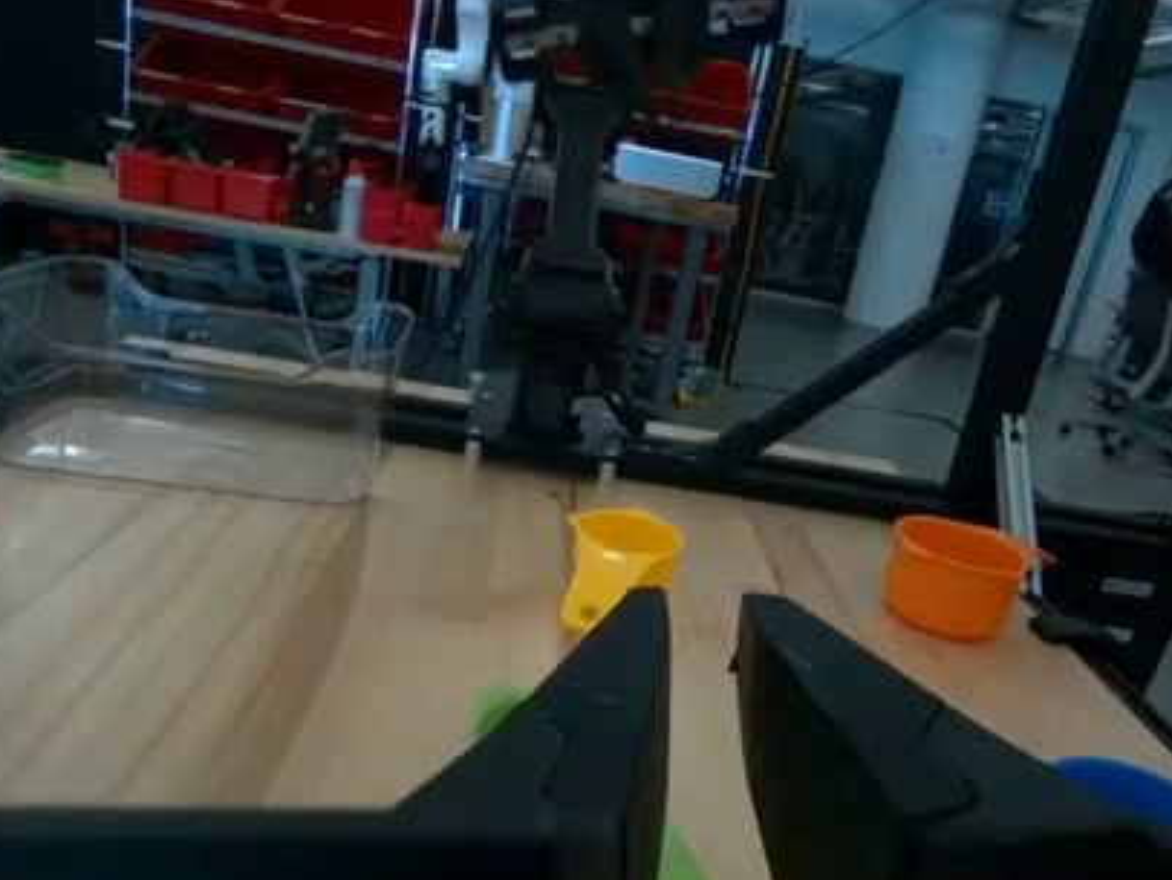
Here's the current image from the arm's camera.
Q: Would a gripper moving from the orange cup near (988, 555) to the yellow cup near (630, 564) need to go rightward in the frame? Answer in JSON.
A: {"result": "no"}
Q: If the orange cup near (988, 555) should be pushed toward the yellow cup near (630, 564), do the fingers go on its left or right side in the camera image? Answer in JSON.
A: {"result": "right"}
